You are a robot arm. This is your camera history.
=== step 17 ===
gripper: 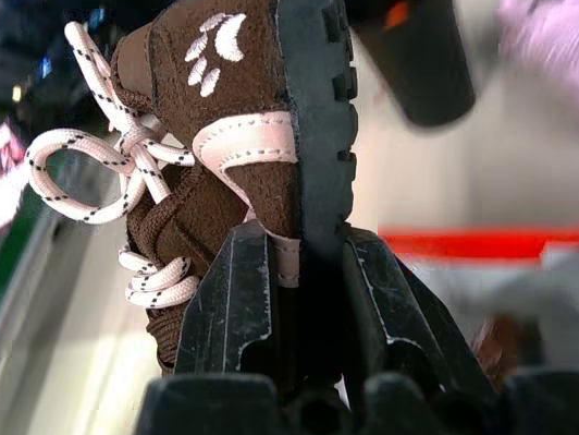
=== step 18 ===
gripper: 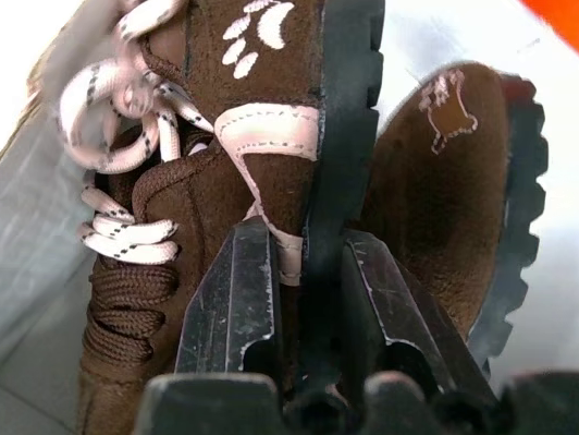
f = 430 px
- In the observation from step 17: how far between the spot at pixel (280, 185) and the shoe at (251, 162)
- Somewhere around 7 millimeters.
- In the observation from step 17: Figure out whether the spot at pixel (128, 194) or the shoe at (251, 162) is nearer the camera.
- The nearer one is the shoe at (251, 162).
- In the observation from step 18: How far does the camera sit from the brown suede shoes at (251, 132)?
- I'd estimate 91 millimeters.
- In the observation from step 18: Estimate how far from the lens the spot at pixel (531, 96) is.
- The depth is 114 millimeters.
